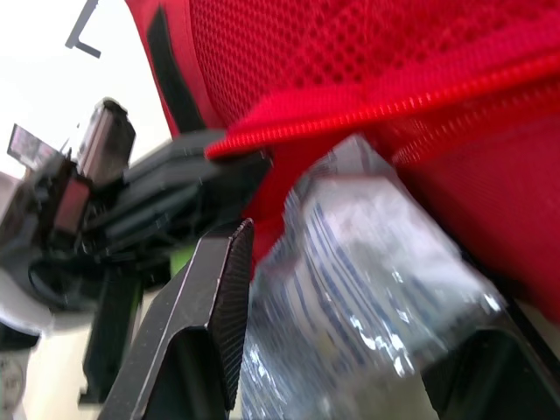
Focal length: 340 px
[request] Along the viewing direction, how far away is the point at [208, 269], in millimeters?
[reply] 68 millimeters
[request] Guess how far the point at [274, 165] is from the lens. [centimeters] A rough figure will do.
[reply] 10 centimeters
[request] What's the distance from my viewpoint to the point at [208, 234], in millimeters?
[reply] 81 millimeters
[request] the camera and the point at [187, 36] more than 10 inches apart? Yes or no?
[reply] No
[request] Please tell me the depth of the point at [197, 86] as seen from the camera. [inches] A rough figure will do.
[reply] 6 inches
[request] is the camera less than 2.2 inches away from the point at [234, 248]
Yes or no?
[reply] No
